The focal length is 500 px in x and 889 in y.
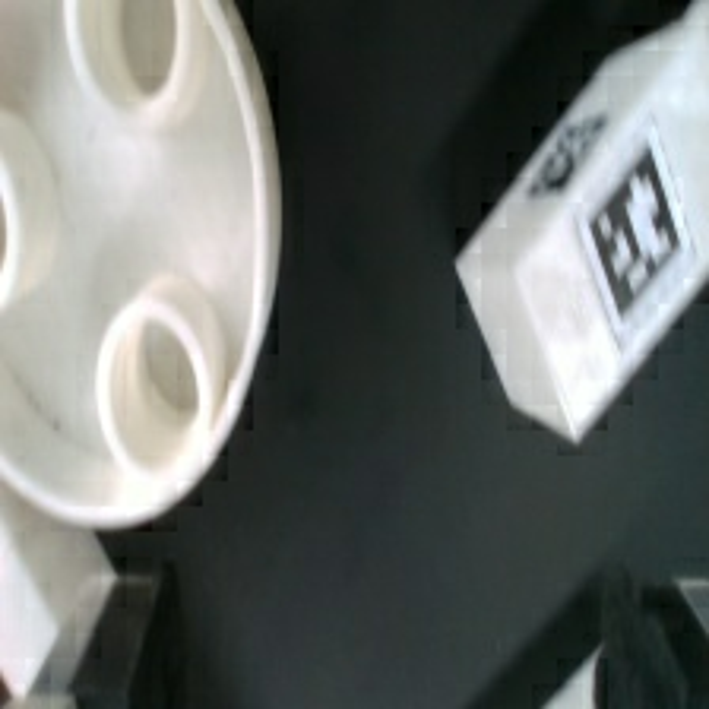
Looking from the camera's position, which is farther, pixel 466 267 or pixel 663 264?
pixel 466 267

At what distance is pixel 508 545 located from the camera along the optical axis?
0.627ft

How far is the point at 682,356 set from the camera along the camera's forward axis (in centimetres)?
18.3

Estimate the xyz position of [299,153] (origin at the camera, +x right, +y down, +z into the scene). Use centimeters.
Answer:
(-2.0, -3.7, 16.7)

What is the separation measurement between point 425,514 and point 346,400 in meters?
0.039

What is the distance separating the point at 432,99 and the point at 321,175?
0.130 ft

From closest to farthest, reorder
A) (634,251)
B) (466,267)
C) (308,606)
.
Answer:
(634,251), (466,267), (308,606)

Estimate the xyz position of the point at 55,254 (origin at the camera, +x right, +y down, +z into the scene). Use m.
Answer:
(-0.094, -0.016, 0.155)

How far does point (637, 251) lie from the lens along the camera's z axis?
0.468 ft

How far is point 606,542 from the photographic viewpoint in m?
0.193

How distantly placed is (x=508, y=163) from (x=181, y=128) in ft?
0.347

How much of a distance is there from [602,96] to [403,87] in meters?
0.062

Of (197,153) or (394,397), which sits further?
(394,397)

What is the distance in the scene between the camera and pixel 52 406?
0.162m

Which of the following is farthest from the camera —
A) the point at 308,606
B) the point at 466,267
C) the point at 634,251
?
the point at 308,606

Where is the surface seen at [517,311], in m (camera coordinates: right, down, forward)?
(0.047, -0.006, 0.147)

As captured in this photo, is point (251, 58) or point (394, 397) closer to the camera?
point (251, 58)

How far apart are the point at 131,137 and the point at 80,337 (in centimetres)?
4.0

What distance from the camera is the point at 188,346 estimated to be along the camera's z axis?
0.143 m

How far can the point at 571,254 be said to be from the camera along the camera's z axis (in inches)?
5.57

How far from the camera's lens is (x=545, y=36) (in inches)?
6.49

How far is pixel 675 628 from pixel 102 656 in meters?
0.079

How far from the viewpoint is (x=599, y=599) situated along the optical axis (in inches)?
7.73
